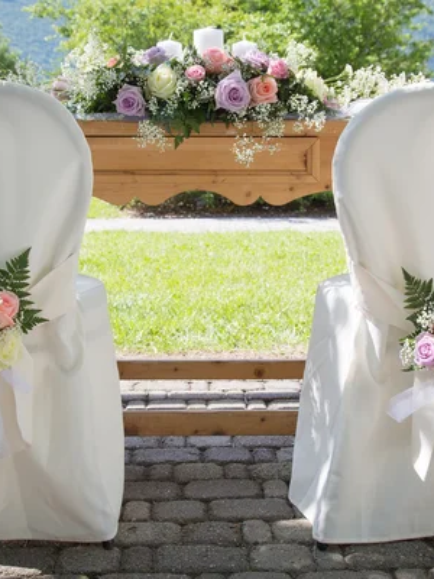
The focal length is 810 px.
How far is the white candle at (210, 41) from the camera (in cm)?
293.4
